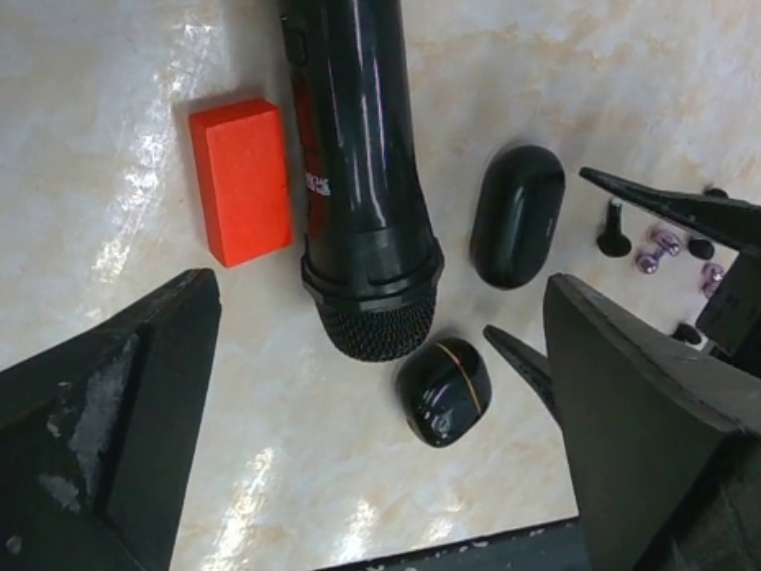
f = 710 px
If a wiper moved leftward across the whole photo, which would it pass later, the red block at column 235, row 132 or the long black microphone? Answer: The red block.
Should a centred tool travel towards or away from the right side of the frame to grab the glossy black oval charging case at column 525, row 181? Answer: Towards.
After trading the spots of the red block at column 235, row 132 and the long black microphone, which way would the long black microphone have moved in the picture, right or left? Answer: Left.
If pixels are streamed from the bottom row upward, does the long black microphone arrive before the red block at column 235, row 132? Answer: Yes.
